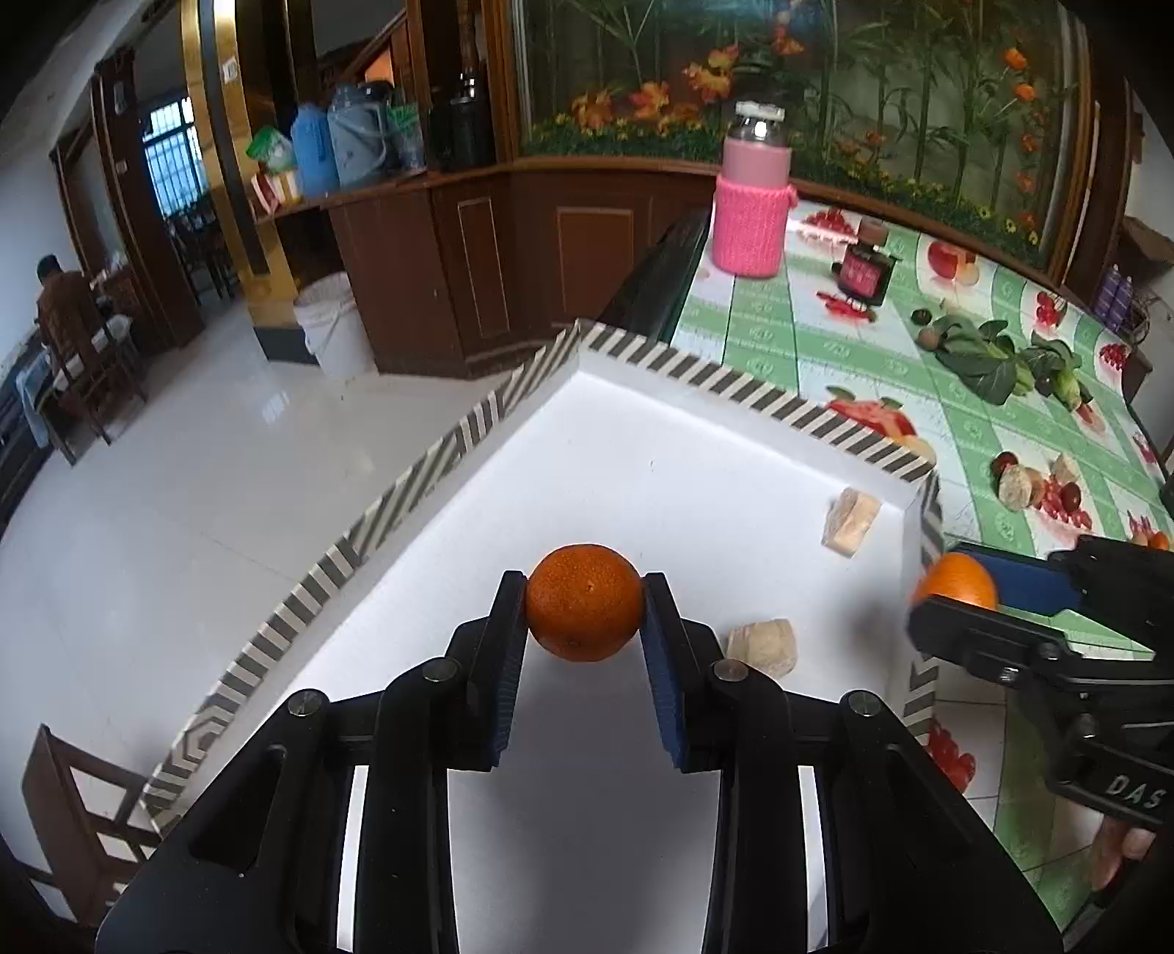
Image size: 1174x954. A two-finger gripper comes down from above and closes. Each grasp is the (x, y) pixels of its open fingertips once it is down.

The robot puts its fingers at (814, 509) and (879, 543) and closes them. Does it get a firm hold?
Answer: Yes

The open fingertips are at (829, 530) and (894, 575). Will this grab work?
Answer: No

